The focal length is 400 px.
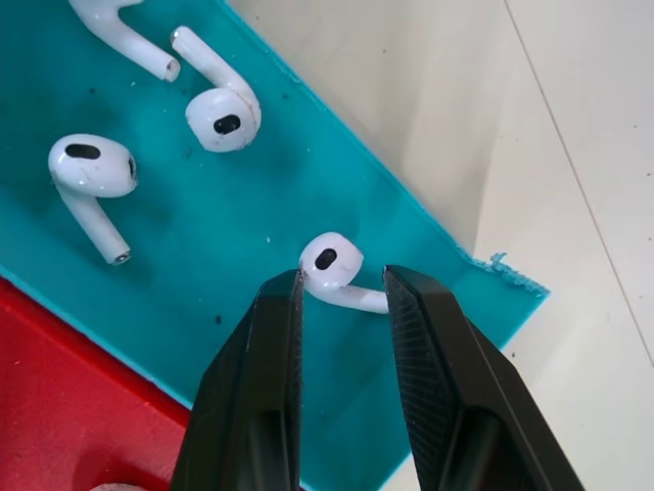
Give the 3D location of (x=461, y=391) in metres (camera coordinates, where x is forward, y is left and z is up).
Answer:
(0.058, -0.020, -0.021)

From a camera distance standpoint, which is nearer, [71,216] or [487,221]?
[71,216]

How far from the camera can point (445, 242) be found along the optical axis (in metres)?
0.135

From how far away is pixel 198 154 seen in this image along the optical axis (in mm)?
114

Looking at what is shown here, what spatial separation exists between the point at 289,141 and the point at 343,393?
7.8 cm

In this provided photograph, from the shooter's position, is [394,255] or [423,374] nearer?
[423,374]

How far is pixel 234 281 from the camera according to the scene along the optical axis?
11.9cm

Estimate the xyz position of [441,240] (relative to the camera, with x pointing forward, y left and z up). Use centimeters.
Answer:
(13.4, -4.0, 0.2)

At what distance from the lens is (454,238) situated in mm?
136

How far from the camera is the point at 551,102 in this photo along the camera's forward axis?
14.1cm

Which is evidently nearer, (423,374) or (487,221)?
(423,374)

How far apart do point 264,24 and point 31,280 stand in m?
0.091

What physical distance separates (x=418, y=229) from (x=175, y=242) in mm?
76

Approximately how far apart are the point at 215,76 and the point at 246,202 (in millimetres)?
35

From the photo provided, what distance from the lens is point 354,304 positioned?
0.399 ft

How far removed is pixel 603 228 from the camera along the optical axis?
15.3cm

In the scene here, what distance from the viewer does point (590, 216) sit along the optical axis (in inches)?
5.93

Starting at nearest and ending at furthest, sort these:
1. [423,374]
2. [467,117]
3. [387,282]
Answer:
[423,374] → [387,282] → [467,117]

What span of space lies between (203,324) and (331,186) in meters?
0.056

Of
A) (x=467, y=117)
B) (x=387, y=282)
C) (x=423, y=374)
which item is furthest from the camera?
(x=467, y=117)

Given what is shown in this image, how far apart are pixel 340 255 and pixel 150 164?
5.9 cm

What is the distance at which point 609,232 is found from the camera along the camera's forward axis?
154 millimetres

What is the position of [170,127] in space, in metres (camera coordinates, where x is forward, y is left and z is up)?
(0.111, 0.042, 0.033)
